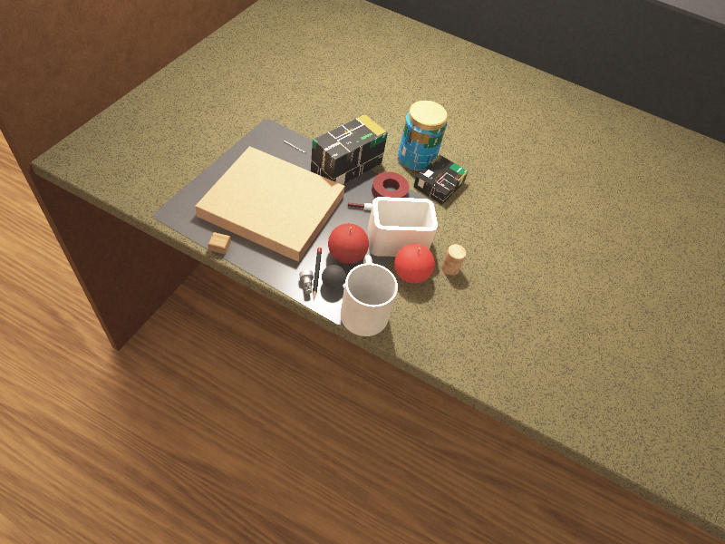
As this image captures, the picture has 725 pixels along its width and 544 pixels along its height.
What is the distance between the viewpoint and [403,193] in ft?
3.357

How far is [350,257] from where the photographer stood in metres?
0.897

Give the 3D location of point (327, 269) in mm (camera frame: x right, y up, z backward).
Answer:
(-56, 4, -879)

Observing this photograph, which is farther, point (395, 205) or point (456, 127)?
point (456, 127)

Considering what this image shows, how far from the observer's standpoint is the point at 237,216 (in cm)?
93.1

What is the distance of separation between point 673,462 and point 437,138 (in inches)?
25.59

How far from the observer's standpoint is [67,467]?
1352 millimetres

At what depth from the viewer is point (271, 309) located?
1.681 meters

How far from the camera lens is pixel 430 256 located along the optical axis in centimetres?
89.8

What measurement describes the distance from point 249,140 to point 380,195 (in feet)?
0.945

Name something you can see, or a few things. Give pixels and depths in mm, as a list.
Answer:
- jar (422, 134): 1010 mm
- box (348, 150): 987 mm
- ball (333, 276): 873 mm
- mug (368, 291): 890 mm

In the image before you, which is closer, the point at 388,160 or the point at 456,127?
the point at 388,160

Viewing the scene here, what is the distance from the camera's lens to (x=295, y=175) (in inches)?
39.51

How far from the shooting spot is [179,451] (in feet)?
4.614

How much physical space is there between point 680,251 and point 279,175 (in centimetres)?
76.8

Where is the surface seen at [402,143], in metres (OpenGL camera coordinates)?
(0.077, 0.246, -1.060)

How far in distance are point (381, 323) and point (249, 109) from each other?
1.880 feet

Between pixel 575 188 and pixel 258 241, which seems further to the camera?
pixel 575 188
